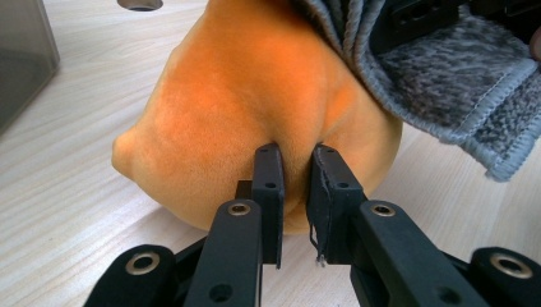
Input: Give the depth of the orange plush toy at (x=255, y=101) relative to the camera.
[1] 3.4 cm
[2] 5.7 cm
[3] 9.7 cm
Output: [3] 9.7 cm
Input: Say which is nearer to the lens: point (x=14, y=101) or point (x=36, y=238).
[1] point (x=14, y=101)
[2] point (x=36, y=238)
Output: [2] point (x=36, y=238)
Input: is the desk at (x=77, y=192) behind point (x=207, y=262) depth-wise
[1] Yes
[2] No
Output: [1] Yes
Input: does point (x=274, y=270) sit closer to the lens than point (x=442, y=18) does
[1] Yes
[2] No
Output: [2] No
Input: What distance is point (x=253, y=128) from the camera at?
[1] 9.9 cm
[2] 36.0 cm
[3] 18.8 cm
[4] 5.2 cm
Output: [1] 9.9 cm
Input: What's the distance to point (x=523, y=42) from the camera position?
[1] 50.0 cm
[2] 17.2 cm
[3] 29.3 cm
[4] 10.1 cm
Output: [4] 10.1 cm
